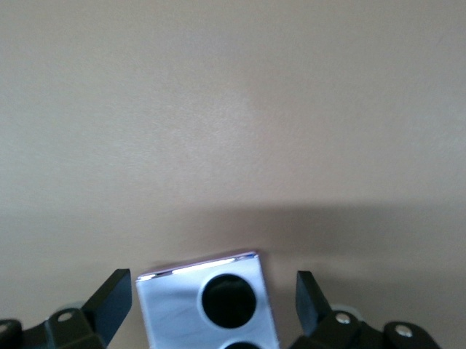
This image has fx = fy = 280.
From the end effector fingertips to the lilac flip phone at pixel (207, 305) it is 17 mm.
